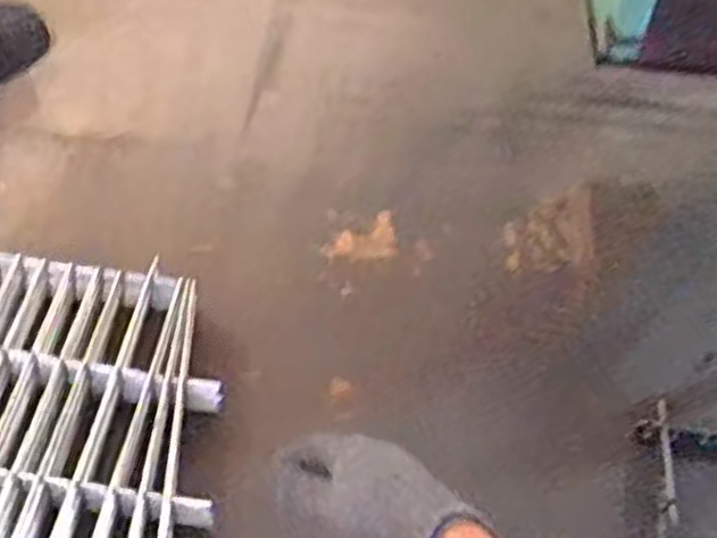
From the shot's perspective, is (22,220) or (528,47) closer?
(22,220)

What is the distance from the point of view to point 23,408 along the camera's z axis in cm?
73.4

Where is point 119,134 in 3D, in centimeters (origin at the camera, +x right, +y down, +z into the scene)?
(-27.6, -15.3, 103.0)

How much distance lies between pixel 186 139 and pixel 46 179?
165mm

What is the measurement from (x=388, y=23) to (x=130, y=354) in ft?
2.011

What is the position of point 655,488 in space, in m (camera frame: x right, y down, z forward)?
(0.250, 0.187, 0.751)

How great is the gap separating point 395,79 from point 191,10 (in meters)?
0.309

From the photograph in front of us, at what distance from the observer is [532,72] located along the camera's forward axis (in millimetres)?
1201

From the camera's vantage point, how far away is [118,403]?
0.747 meters

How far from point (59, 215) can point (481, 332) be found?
0.466 meters

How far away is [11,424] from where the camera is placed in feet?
2.369

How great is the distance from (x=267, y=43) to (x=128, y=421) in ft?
2.022

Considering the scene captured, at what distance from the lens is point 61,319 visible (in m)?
0.806

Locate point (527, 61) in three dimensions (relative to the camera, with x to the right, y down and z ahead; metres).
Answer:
(0.224, -0.273, 1.224)

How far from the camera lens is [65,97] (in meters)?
1.085

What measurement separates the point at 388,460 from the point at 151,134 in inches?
24.06

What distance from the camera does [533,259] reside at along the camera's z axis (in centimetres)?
96.7

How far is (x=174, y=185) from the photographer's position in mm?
994

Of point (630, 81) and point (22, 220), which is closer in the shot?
point (22, 220)

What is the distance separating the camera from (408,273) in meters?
0.923
